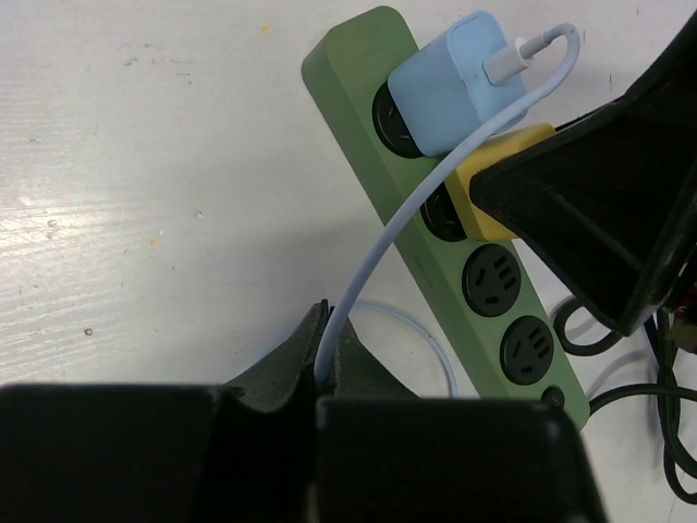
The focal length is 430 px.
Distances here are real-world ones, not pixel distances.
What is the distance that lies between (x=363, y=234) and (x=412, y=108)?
0.066 metres

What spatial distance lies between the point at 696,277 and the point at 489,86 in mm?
92

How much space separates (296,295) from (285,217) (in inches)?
1.47

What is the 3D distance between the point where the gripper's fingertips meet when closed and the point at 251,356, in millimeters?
64

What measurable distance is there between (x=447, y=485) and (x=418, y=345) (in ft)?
0.674

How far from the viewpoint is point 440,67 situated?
159 millimetres

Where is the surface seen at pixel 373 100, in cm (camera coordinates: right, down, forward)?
(1.1, -7.2, 18.7)

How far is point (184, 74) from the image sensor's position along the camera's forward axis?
0.596ft

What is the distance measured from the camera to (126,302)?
6.83 inches

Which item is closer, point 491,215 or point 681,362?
point 491,215

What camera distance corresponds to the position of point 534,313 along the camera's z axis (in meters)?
0.227

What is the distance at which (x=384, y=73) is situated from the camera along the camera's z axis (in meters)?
0.188

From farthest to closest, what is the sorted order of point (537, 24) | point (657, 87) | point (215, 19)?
point (537, 24), point (215, 19), point (657, 87)

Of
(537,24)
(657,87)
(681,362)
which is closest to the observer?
(657,87)

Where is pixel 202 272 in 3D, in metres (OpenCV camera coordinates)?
(-0.063, 0.004, 0.185)

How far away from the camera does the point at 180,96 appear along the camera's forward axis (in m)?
0.181

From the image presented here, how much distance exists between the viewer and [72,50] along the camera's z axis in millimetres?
165

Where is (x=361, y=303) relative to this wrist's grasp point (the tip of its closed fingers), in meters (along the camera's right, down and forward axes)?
(0.013, 0.002, 0.067)

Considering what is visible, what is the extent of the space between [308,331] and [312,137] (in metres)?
0.121

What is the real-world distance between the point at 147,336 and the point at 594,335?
10.74 inches

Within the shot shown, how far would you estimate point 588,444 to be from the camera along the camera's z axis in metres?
0.286

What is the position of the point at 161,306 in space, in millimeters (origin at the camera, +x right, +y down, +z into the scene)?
(-78, 18, 179)

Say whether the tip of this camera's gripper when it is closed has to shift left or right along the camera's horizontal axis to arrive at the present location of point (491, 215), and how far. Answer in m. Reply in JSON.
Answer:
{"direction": "right", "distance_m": 0.063}

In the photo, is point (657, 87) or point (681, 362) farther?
point (681, 362)

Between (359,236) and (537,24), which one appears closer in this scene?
(359,236)

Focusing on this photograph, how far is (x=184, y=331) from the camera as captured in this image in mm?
183

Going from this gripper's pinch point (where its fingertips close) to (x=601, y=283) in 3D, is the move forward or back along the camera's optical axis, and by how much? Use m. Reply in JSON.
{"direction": "back", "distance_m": 0.020}
